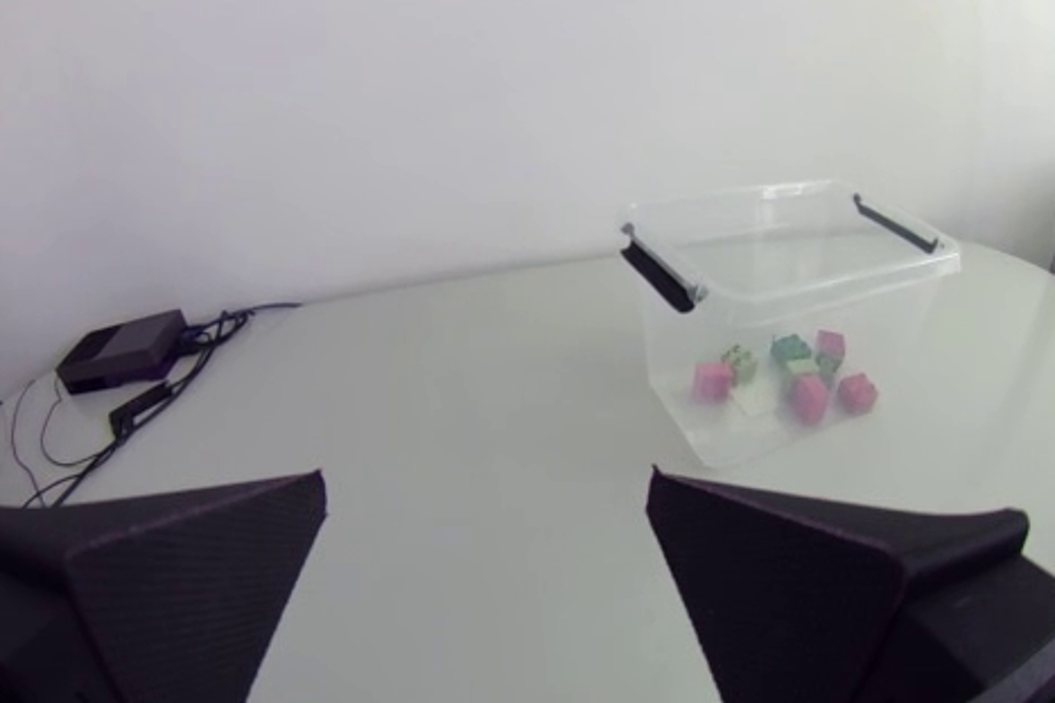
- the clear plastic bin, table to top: 0.18 meters
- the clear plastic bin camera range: 0.45 meters
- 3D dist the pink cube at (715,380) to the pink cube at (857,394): 0.17 meters
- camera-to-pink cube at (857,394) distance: 0.38 meters
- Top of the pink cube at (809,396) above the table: 0.08 meters
